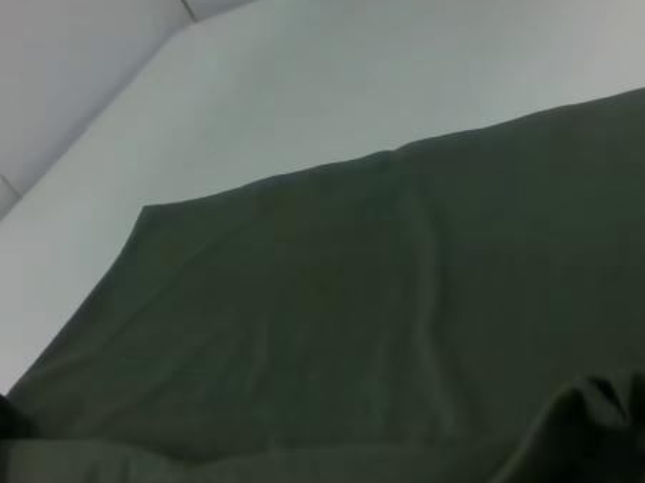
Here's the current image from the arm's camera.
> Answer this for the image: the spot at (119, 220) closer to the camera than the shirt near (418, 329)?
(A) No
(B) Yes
A
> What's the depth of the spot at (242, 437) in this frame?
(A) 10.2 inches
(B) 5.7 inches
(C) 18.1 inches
C
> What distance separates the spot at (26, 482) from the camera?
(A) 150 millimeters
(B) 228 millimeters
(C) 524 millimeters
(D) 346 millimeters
C
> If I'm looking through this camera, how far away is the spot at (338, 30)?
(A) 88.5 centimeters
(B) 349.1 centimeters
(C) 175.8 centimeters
A
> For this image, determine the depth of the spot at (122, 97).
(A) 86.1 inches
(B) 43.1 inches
B
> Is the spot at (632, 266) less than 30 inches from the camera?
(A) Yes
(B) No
A
